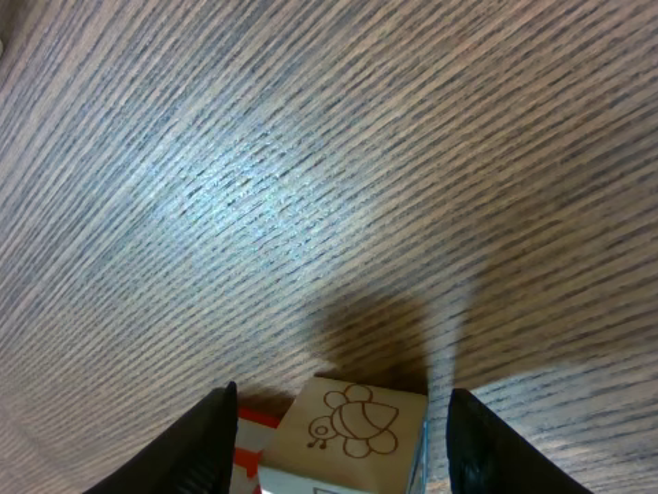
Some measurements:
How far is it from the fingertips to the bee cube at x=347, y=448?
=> 0.8 centimetres
